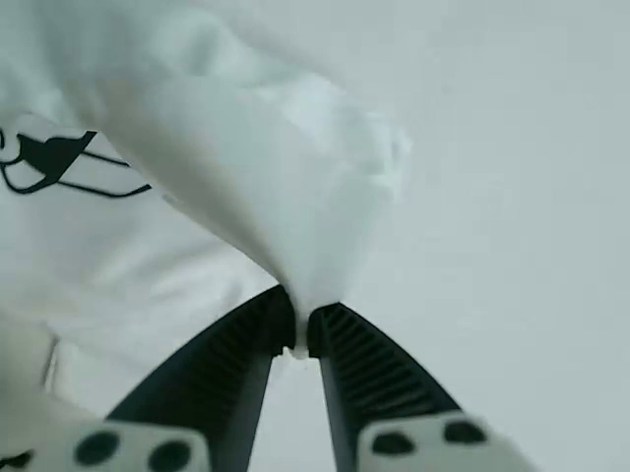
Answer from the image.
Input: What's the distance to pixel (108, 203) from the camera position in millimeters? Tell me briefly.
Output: Close to 247 millimeters.
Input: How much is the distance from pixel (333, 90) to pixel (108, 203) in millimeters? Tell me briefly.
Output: About 143 millimeters, straight-line.
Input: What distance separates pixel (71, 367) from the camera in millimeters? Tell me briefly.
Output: It's roughly 252 millimeters from the lens.
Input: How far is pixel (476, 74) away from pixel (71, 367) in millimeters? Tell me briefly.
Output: My estimate is 303 millimeters.
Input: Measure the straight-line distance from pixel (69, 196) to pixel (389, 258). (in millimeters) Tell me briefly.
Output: About 190 millimeters.
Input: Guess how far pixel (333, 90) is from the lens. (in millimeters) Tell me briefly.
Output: Around 265 millimeters.
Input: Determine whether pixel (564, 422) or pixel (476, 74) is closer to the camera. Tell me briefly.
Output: Pixel (476, 74) is the nearer one.
